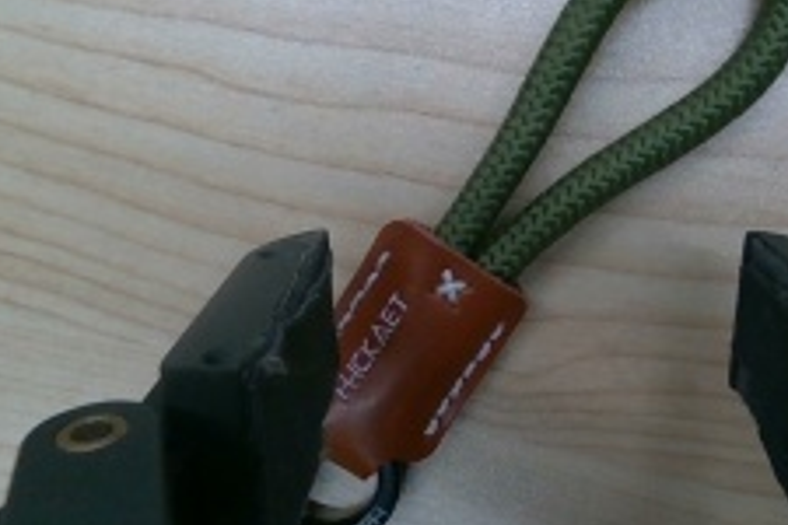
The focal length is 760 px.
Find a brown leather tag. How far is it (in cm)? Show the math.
Position in the image: (425, 341)
Opposite edges: (333, 457), (460, 259)
Span in the image = sqrt((460 - 333)^2 + (457 - 259)^2) = 235 px
True span ≈ 3.7 cm
Distance = focal length * true span / span in the image = 760 * 3.7 / 235 = 12.0 cm
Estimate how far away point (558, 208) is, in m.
0.111
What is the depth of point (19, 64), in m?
0.130
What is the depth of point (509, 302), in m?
0.113
